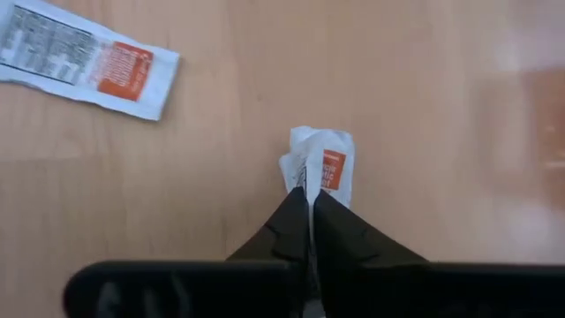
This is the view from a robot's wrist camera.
camera-to-point at [192, 297] distance	35 millimeters
depth of the point at [190, 211]	118 millimeters
range the point at [401, 63] to the point at [238, 39]	90 millimeters
the point at [401, 63] camera range	157 millimeters
camera range to the point at [18, 130]	104 millimeters
the point at [274, 54] camera distance	136 millimeters
